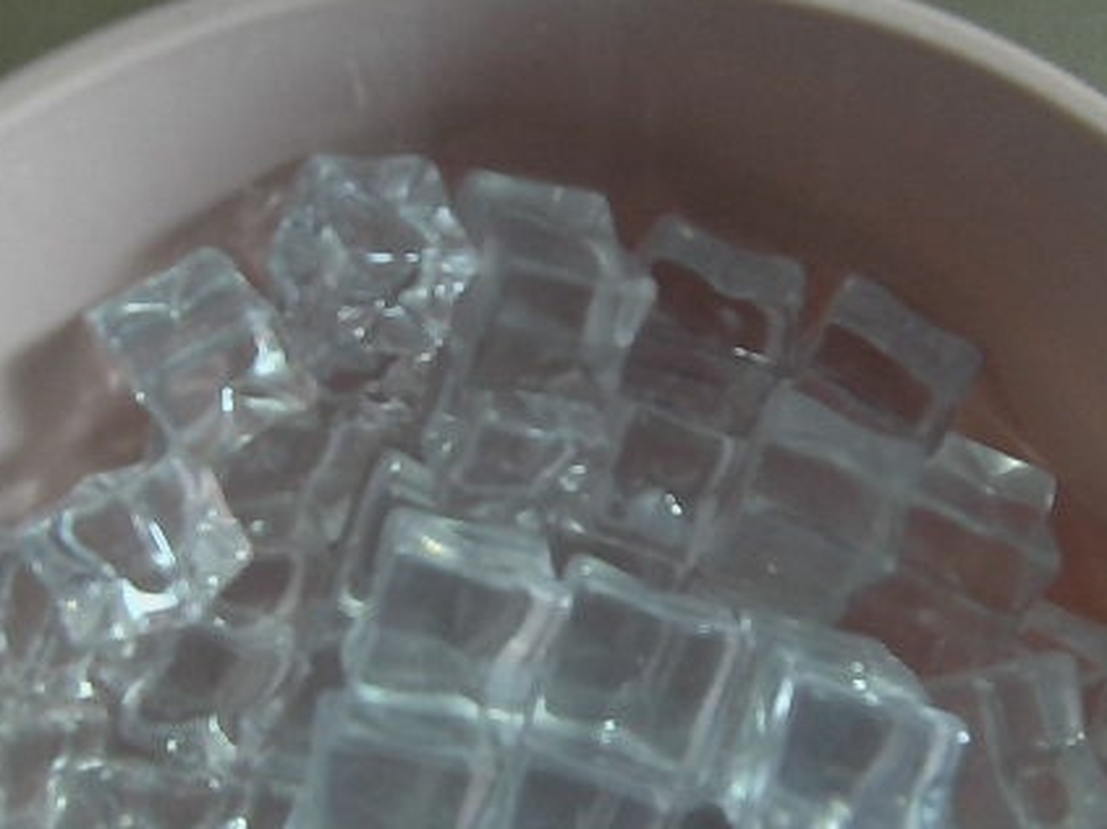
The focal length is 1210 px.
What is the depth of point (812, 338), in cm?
16.9
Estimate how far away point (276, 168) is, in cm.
14.2
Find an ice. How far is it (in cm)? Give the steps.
Pixel: (194, 341)
Edges: (157, 275), (248, 437)
Size in the image = √((248 - 157)² + (437 - 275)²) = 186 px
Physical size ≈ 2.3 cm
Depth = focal length · physical size / size in the image = 1210 · 2.3 / 186 = 15.0 cm
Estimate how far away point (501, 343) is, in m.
0.156
